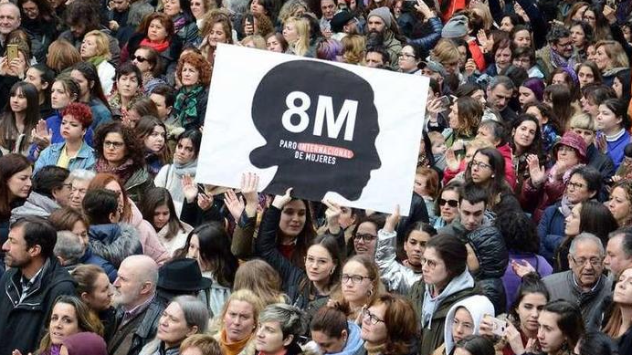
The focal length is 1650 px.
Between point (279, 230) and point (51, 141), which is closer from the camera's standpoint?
point (279, 230)

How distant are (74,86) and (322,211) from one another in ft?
8.56

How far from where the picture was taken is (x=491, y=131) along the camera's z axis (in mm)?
12231

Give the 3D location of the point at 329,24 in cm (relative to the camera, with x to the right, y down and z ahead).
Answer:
(13, -156, 1670)

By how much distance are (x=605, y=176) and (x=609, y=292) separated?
266cm

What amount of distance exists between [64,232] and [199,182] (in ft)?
3.95

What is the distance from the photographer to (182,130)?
13065mm

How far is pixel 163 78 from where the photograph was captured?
14.7 meters

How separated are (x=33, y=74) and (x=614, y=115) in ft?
15.2

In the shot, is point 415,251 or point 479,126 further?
point 479,126

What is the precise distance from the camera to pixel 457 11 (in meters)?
18.0

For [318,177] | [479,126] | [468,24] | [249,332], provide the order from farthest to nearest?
[468,24] > [479,126] > [318,177] > [249,332]

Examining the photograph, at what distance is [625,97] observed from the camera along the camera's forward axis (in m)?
14.8

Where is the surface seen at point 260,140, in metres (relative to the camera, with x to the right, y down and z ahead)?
(-0.34, -0.23, 10.24)

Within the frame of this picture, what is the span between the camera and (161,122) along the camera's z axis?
40.0 ft

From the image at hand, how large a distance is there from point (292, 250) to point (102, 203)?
47.7 inches

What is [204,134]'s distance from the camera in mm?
10213

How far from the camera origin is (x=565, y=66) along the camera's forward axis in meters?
15.8

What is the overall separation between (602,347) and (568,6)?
10638mm

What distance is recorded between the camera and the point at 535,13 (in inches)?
706

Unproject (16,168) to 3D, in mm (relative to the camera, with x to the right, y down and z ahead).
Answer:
(-1900, -58, 10416)

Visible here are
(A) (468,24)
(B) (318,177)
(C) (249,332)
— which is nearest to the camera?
(C) (249,332)
